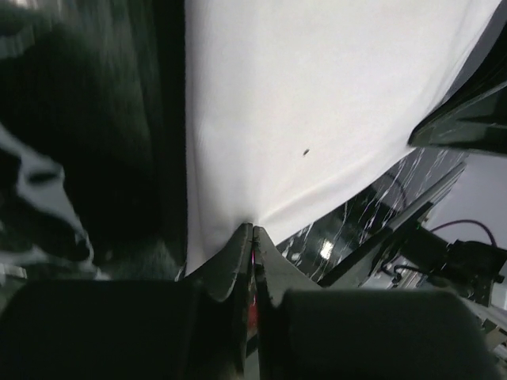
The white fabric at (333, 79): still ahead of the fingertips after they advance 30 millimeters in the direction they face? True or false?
true

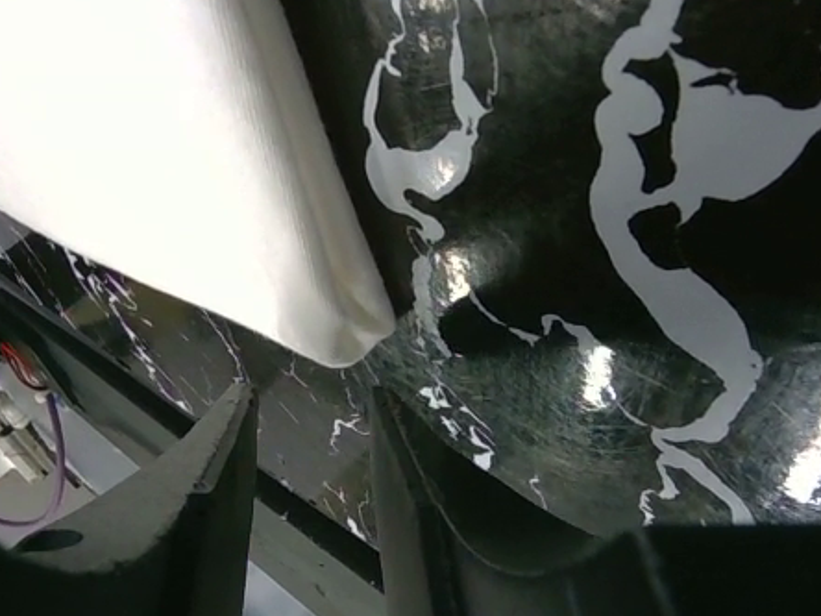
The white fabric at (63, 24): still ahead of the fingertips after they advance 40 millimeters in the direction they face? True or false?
true

